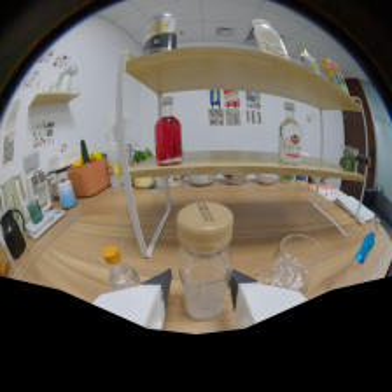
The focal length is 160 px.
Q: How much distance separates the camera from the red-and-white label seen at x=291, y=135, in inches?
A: 6.8 inches
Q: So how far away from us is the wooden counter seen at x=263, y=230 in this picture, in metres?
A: 0.316 metres
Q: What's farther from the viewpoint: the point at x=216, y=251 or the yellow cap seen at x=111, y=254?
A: The yellow cap seen at x=111, y=254
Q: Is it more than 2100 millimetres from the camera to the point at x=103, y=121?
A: No
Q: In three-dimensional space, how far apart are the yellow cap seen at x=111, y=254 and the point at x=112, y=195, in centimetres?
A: 52.2 centimetres
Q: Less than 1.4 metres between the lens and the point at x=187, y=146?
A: No
